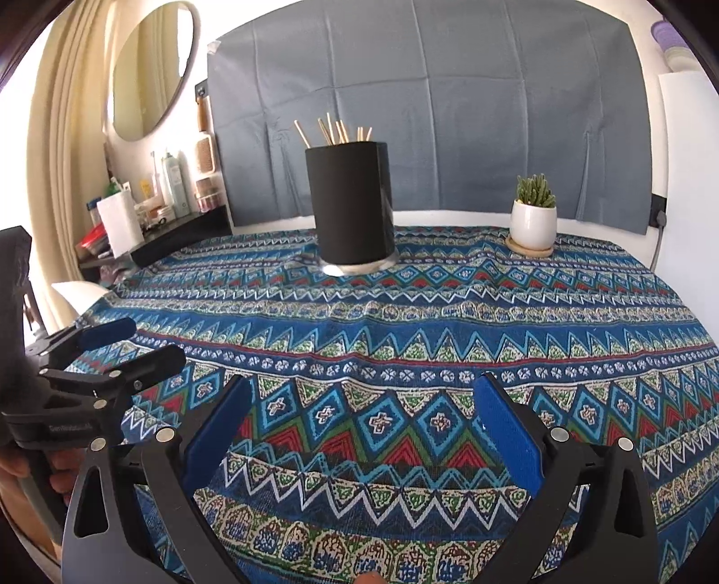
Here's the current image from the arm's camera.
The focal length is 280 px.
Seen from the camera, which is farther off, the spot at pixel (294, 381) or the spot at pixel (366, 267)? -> spot at pixel (366, 267)
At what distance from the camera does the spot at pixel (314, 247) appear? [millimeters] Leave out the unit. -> 456
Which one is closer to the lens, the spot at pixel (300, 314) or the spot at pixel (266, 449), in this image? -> spot at pixel (266, 449)
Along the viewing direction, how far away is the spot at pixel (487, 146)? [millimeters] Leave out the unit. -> 473
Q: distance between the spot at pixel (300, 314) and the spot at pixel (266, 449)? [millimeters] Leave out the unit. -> 156
